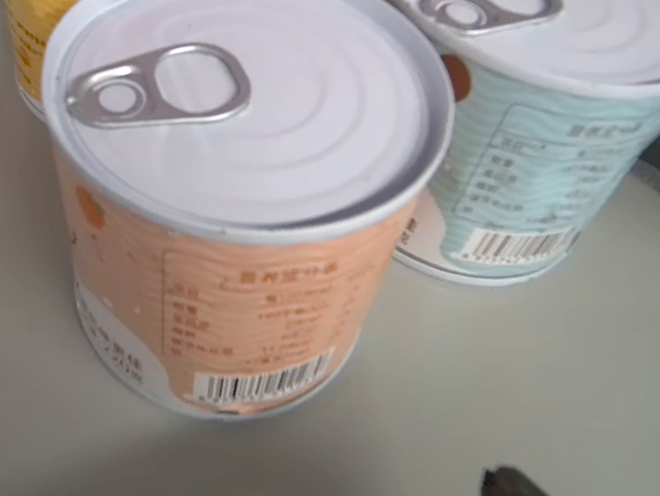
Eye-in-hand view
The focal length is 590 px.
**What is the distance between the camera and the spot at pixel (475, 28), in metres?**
0.131 metres

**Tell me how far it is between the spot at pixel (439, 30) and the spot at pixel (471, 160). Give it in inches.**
1.1 inches

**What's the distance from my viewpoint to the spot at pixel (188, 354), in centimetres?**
11.1 centimetres

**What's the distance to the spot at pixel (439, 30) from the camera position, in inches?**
5.0 inches

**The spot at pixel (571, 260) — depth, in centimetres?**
18.5 centimetres

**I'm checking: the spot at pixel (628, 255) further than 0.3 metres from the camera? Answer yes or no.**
No

